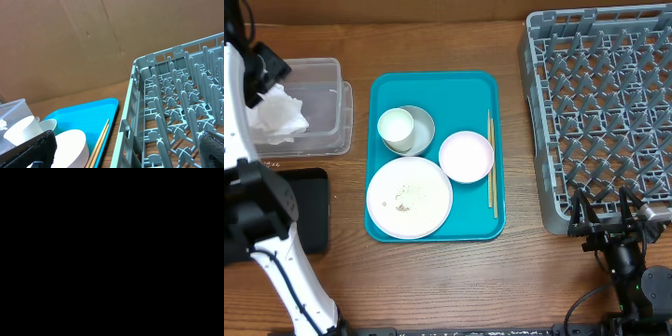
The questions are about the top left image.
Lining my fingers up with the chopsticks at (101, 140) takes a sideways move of 2.5 in to the left.
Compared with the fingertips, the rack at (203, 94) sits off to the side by 6.6 in to the right.
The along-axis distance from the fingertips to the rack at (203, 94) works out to 8.8 in.
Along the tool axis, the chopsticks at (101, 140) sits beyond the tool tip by 8.1 in.
